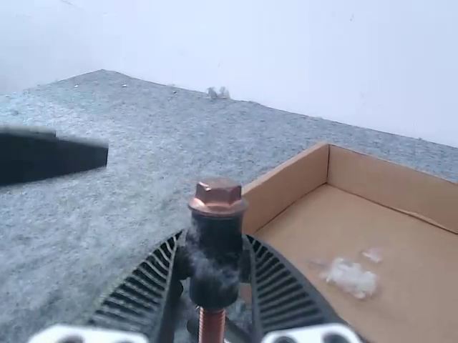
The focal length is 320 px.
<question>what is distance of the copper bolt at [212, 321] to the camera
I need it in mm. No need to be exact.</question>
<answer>112</answer>
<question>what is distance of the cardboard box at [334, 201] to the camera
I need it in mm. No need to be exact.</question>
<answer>264</answer>
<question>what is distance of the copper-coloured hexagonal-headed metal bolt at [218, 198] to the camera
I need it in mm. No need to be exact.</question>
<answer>105</answer>
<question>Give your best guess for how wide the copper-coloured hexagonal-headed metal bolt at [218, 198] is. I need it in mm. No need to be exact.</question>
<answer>16</answer>
